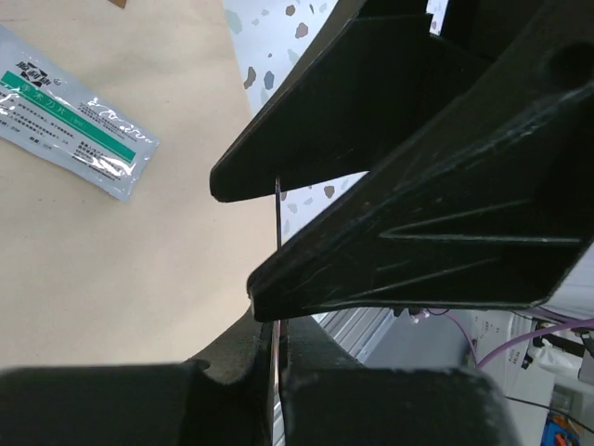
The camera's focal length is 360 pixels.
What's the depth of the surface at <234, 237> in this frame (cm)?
Somewhere near 30.3 cm.
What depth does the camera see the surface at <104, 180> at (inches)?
Approximately 8.4 in.
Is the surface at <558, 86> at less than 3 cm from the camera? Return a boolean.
False
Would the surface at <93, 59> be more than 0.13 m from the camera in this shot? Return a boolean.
True
